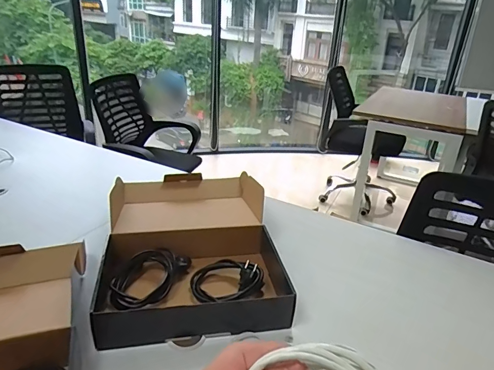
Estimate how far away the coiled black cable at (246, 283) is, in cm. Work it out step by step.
Edges: (189, 284), (263, 276)
Actual size ~ 14.7 cm
Apparent size = sqrt((263 - 189)**2 + (284 - 276)**2) = 74 px
Focal length ~ 380 px
Depth = focal length * actual size / apparent size = 380 * 14.7 / 74 = 75.5 cm
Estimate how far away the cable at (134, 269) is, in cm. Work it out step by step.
Edges: (172, 251), (117, 309)
Actual size ~ 15.8 cm
Apparent size = sqrt((172 - 117)**2 + (309 - 251)**2) = 80 px
Depth = focal length * actual size / apparent size = 380 * 15.8 / 80 = 75.0 cm
